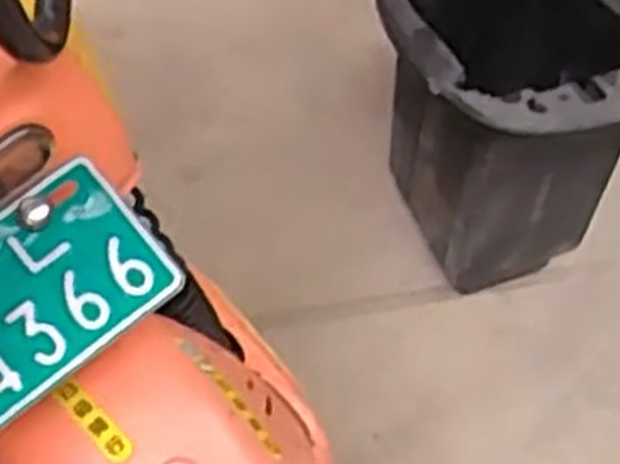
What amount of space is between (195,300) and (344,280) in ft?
1.372

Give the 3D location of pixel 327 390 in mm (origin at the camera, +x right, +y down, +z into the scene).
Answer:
(19, 165, 1106)

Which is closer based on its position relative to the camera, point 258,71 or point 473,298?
point 473,298

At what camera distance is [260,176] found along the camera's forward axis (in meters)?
1.313

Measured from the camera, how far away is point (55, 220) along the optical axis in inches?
22.93

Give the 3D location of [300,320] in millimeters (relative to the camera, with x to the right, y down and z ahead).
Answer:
(-10, 98, 1167)

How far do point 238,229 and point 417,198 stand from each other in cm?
22.6

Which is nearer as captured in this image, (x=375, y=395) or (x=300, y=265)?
(x=375, y=395)

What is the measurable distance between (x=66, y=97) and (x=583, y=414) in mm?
690

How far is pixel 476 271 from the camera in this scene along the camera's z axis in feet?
3.759

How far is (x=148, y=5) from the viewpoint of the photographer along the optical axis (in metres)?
1.489

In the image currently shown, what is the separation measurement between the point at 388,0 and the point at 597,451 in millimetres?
487

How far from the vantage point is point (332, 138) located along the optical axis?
130.8cm

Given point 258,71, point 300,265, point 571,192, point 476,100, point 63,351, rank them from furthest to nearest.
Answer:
point 258,71
point 300,265
point 571,192
point 476,100
point 63,351

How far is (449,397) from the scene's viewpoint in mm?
1096

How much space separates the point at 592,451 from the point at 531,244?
0.223m

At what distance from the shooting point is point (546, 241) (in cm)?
113.4

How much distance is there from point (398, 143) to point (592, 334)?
291 mm

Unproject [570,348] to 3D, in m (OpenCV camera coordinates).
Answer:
(0.273, 0.122, 1.114)

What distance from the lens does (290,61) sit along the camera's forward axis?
1.396 metres

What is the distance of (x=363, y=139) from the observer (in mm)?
1292

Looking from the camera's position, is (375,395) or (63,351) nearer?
(63,351)

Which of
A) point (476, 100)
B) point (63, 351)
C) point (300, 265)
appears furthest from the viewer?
point (300, 265)
